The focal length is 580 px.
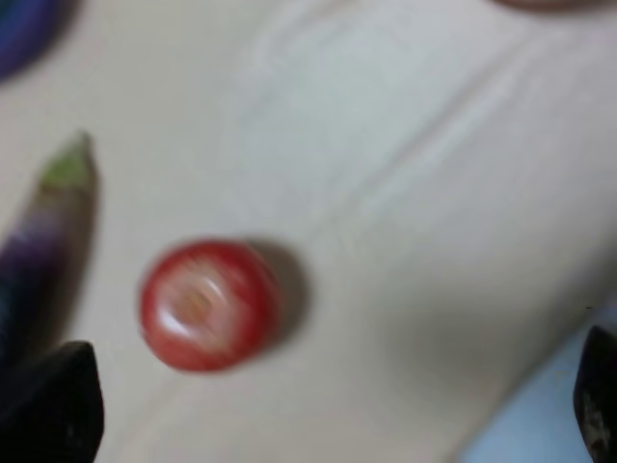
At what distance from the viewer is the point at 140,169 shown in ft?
1.19

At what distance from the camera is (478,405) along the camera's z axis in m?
0.35

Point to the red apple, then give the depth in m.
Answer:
(211, 304), 0.286 m

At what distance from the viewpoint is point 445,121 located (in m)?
0.37

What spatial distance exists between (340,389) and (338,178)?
128mm

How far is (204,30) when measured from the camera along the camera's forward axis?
37.9 cm

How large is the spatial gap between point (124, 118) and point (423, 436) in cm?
26.6

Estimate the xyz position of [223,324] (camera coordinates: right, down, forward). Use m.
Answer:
(-0.044, 0.044, 0.285)

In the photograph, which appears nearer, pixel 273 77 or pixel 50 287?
pixel 50 287

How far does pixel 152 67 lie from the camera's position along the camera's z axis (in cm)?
37.5

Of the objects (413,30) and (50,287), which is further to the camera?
(413,30)

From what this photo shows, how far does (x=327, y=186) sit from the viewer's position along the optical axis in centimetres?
36.5

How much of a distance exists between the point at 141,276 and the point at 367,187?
149mm

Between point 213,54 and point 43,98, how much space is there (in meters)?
0.11

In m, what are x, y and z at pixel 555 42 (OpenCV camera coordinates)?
(0.155, -0.123, 0.379)

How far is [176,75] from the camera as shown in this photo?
374 mm

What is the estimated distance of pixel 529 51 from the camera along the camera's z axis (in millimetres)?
379
